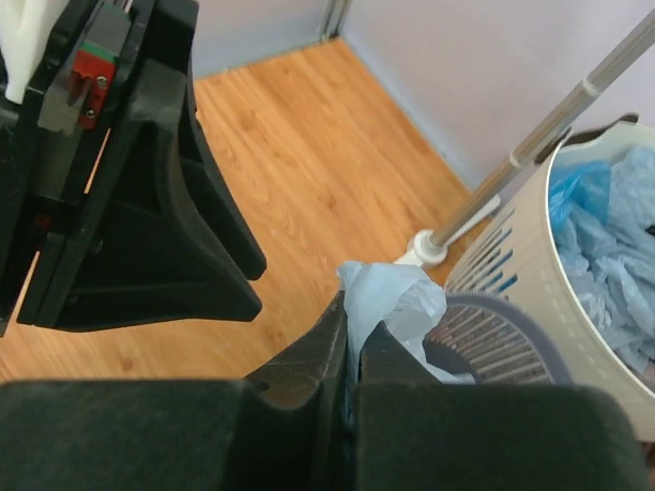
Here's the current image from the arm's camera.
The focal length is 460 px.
I'd like to know which is nearer the camera: the spot at pixel (474, 362) or the spot at pixel (314, 102).
Answer:
The spot at pixel (474, 362).
Compared with the spot at pixel (36, 144), is the spot at pixel (370, 206) farther from the camera?
Answer:
Yes.
Can you tell how far the bag at (390, 292) is from the camera in cm? Round it. Write numbers in words.
Answer:
Twelve centimetres.
